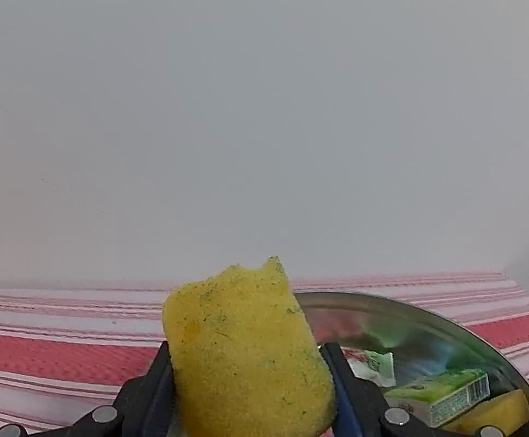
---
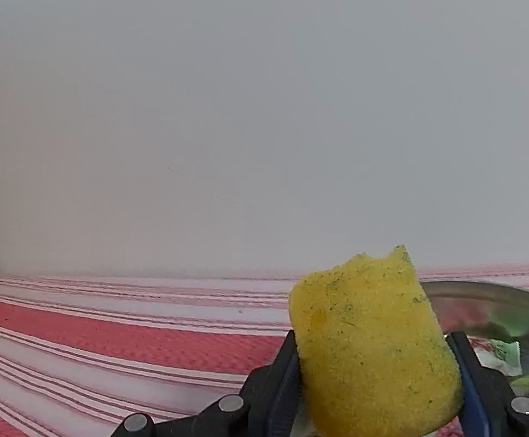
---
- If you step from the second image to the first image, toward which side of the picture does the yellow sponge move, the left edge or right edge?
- left edge
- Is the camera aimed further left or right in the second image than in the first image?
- left
